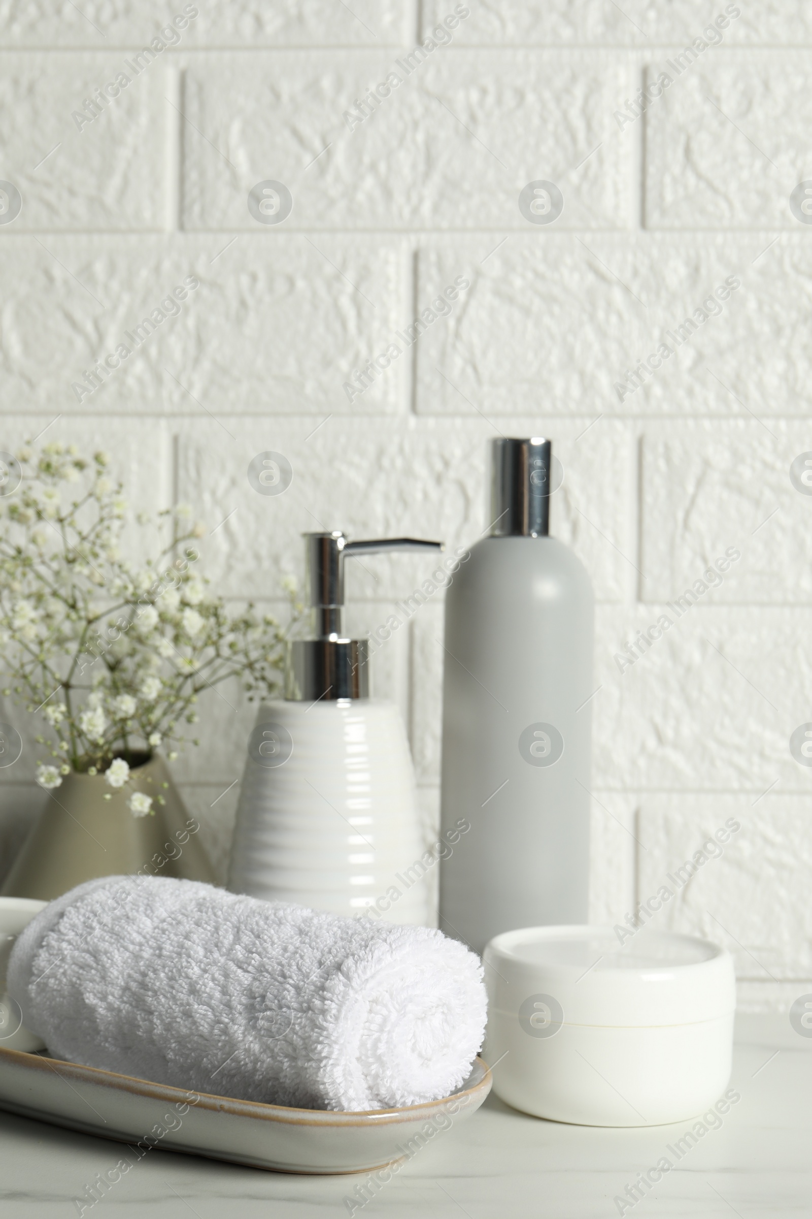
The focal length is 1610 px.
object width the bath accessory at (516,716) (centimetres): 5.7
length (the jar lid at (608,978)) (centimetres): 8.5
the bath accessory at (516,716) length estimate (centimetres): 19.1
closer to viewer the white ceramic jar at (608,1024) vs the bath accessory at (516,716): white ceramic jar
estimated 3D distance, the white ceramic jar at (608,1024) to the bath accessory at (516,716) (centimetres): 13.4
